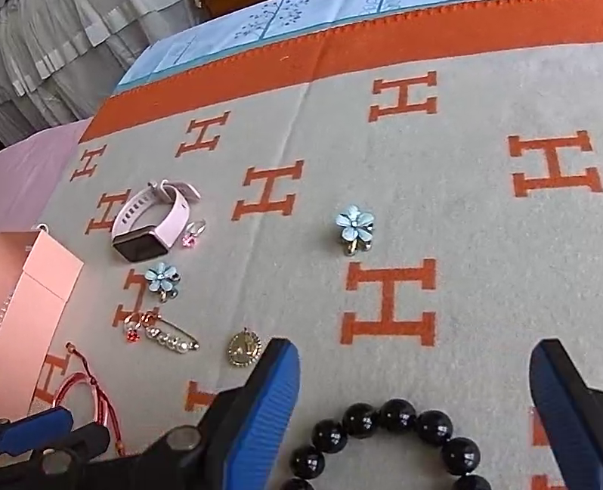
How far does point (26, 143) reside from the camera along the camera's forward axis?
1.04m

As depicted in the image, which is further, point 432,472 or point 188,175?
point 188,175

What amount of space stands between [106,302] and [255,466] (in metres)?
0.27

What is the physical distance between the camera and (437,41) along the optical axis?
1.016 feet

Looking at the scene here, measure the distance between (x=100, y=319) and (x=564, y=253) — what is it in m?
0.30

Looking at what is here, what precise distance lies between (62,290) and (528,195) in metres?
0.34

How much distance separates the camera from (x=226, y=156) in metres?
0.34

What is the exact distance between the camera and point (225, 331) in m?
0.25

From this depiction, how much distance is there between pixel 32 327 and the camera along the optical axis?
31.3 centimetres

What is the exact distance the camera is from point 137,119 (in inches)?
18.01

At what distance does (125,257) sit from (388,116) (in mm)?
208

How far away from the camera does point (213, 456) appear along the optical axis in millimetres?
78

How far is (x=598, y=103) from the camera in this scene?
0.709ft

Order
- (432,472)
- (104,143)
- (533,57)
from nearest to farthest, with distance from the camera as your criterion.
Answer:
(432,472)
(533,57)
(104,143)

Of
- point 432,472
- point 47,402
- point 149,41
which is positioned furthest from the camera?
point 149,41

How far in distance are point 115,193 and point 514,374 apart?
1.157 ft

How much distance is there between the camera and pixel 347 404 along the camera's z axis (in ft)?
0.64

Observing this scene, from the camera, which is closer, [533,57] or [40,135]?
[533,57]

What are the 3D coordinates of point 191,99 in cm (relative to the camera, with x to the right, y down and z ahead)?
(-11.1, -13.6, 42.3)

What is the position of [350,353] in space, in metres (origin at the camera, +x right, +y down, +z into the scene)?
(0.021, 0.050, 0.209)

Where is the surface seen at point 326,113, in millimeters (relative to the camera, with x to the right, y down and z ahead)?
(16, -92, 315)

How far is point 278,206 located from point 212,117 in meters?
0.14
